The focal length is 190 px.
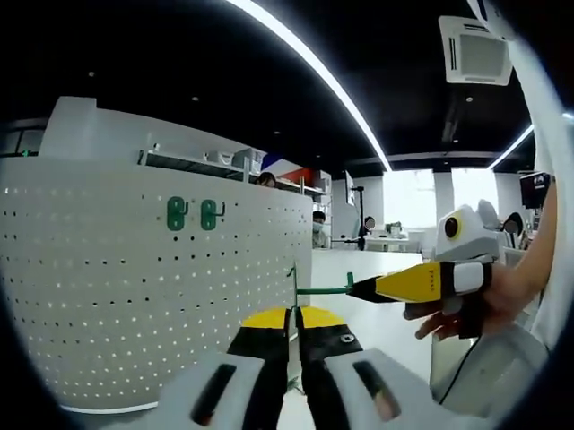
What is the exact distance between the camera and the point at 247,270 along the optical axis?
31.5 cm

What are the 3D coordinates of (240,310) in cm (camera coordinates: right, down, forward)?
(-8.7, 16.2, 29.9)

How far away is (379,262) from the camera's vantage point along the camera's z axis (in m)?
1.338

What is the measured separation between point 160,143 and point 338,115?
9.328 ft

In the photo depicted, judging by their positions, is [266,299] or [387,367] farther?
[266,299]

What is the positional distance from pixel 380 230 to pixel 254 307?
385.3cm

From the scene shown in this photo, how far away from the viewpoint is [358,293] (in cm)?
15.8

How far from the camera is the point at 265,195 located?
353 millimetres

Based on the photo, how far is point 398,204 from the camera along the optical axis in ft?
16.122

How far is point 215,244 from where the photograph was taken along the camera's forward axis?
0.267 m

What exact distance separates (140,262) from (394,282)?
257 millimetres

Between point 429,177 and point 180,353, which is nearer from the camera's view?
point 180,353

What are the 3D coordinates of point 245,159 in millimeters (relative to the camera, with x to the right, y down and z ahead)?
(-693, -909, 2792)

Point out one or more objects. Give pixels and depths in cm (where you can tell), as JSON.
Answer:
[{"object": "white perforated mounting plate", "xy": [152, 296], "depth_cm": 18.1}, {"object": "green hook", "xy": [323, 290]}]

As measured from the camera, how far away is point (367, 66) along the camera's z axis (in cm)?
166.0

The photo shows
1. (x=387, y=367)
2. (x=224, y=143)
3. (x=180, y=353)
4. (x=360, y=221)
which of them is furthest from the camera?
(x=224, y=143)

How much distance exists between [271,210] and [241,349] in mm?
312

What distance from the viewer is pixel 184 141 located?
237.7 cm
